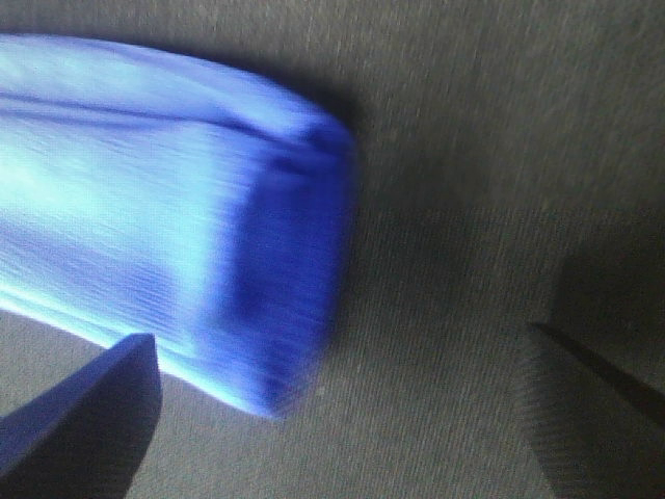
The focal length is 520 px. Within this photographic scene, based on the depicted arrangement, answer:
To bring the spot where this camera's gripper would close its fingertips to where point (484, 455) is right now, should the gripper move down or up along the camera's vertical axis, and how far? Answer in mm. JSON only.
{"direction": "down", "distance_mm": 32}

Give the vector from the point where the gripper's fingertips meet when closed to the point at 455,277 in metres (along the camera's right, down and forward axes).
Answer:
(0.033, -0.019, 0.021)

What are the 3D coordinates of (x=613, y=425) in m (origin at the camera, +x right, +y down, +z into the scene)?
(0.045, 0.031, 0.084)

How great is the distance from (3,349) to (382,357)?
0.175 metres

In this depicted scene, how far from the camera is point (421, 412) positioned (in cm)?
15.4

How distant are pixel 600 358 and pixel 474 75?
0.071 m

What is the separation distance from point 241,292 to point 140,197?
0.045 m

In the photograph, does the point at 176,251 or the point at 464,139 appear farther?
the point at 176,251

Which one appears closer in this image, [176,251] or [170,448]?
[176,251]

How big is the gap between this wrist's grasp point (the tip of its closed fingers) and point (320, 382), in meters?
0.049

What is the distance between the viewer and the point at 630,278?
0.409 ft

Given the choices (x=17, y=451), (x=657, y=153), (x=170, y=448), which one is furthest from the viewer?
(x=170, y=448)

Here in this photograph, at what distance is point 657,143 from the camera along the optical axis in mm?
117

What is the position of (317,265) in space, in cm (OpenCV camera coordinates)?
(-0.4, 1.0, 15.1)

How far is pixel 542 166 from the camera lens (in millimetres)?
128

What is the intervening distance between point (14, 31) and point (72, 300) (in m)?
0.099

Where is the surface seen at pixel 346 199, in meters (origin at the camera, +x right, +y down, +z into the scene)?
(0.004, -0.009, 0.148)

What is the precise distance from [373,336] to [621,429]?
0.081m

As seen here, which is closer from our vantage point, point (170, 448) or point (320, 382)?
point (320, 382)

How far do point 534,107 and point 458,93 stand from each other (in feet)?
0.061

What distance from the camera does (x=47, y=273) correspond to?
0.188 metres

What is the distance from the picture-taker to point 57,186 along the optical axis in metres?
0.178

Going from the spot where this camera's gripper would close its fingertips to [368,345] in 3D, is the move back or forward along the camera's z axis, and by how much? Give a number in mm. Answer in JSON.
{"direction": "forward", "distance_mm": 36}

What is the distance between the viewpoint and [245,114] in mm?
143

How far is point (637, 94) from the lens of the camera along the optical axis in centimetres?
11.7

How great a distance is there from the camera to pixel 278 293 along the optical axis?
0.499ft

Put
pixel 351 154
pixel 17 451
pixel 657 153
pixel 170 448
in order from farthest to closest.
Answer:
1. pixel 170 448
2. pixel 351 154
3. pixel 657 153
4. pixel 17 451
